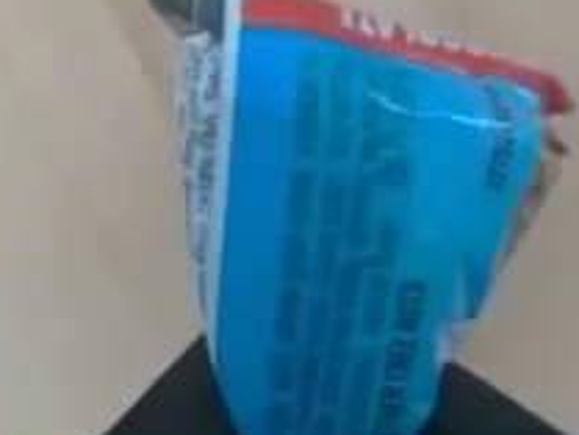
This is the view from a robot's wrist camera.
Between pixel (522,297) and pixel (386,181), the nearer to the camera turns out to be pixel (386,181).
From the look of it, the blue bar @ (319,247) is 7.4 centimeters from the camera.
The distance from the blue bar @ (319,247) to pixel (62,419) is 11.1 centimeters.
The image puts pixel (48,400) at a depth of 16.7 centimeters.
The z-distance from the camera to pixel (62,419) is 16.8 centimeters.
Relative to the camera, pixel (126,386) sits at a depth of 16.5 centimeters.
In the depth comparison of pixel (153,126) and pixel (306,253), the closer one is pixel (306,253).
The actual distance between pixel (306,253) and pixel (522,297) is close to 8.8 centimeters.
